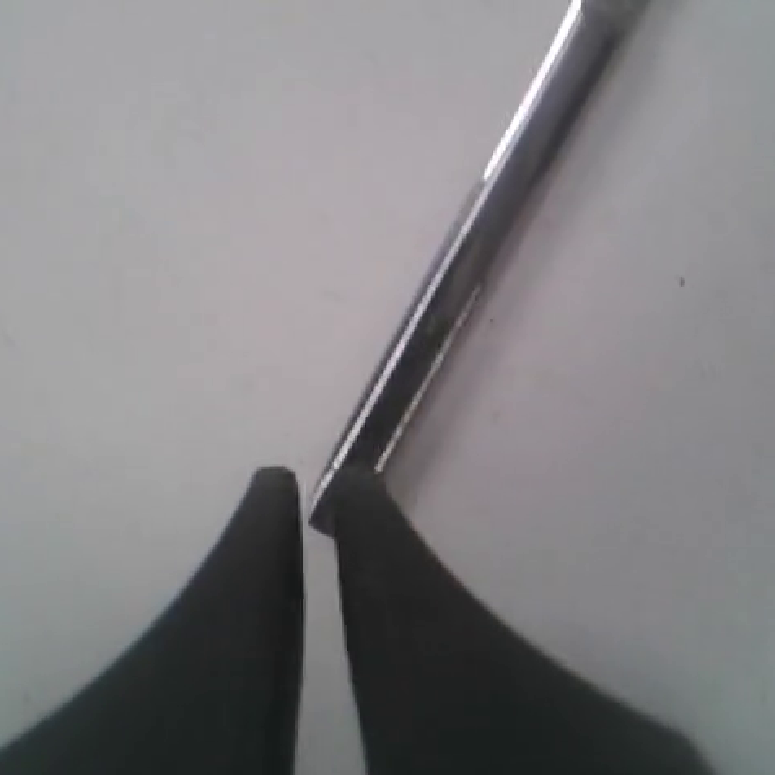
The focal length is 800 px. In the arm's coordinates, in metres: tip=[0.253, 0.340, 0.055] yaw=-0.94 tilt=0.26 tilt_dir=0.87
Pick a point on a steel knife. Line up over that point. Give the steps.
Steel knife: at (471, 269)
Where the gripper would land: (313, 491)
Offset right in the image: about 0.031 m
Offset up in the image: about 0.047 m
Image right, in the arm's axes = (cos(yaw), sin(yaw)) = (cos(-0.94), sin(-0.94)) = (0.590, -0.808)
Image up, in the arm's axes = (-sin(yaw), cos(yaw)) = (0.808, 0.590)
Move = offset right * image right + offset up * image up = 0.031 * (0.590, -0.808) + 0.047 * (0.808, 0.590) = (0.056, 0.003) m
Target = tip + move = (0.253, 0.340) + (0.056, 0.003) = (0.309, 0.343) m
Length of the move = sqrt(0.056^2 + 0.003^2) = 0.056 m
Lined up before moving (within 0.02 m)? 0.056 >= 0.02, so no
